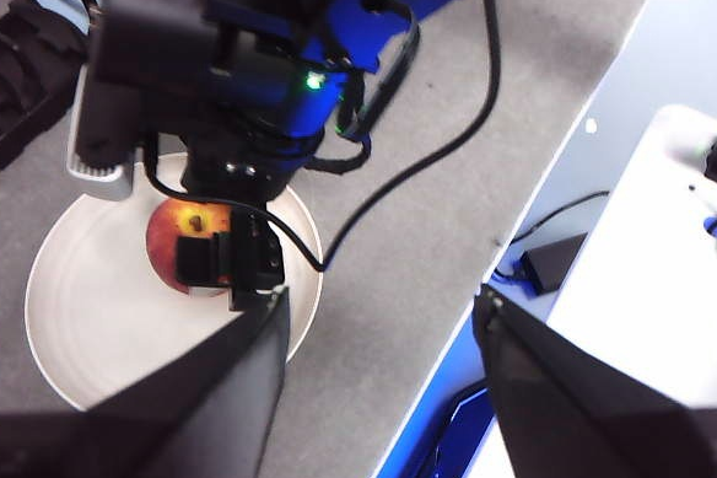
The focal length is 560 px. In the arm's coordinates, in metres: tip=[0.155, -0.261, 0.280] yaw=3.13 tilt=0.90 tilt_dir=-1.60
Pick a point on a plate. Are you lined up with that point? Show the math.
Plate: pixel (93, 339)
Where the gripper would land if lowered vertically: (376, 450)
Error right in the picture ~ -0.198 m
Error up in the picture ~ 0.071 m
Picture right, in the arm's axes = (cos(yaw), sin(yaw)) = (cos(3.13), sin(3.13)) = (-1.000, 0.012)
Picture up, in the arm's axes = (-sin(yaw), cos(yaw)) = (-0.012, -1.000)
Move = error right * picture right + error up * picture up = -0.198 * (-1.000, 0.012) + 0.071 * (-0.012, -1.000) = (0.197, -0.073) m
Target = tip + move = (0.155, -0.261) + (0.197, -0.073) = (0.352, -0.334) m
Distance to move = sqrt(0.197**2 + (-0.073)**2) = 0.210 m
Lined up (within 0.02 m)? 0.210 >= 0.02, so no
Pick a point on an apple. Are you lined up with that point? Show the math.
Apple: pixel (165, 227)
Where the gripper would land if lowered vertically: (376, 450)
Error right in the picture ~ -0.128 m
Error up in the picture ~ 0.113 m
Picture right, in the arm's axes = (cos(yaw), sin(yaw)) = (cos(3.13), sin(3.13)) = (-1.000, 0.012)
Picture up, in the arm's axes = (-sin(yaw), cos(yaw)) = (-0.012, -1.000)
Move = error right * picture right + error up * picture up = -0.128 * (-1.000, 0.012) + 0.113 * (-0.012, -1.000) = (0.127, -0.115) m
Target = tip + move = (0.155, -0.261) + (0.127, -0.115) = (0.282, -0.376) m
Distance to move = sqrt(0.127**2 + (-0.115)**2) = 0.171 m
Lined up (within 0.02 m)? 0.171 >= 0.02, so no
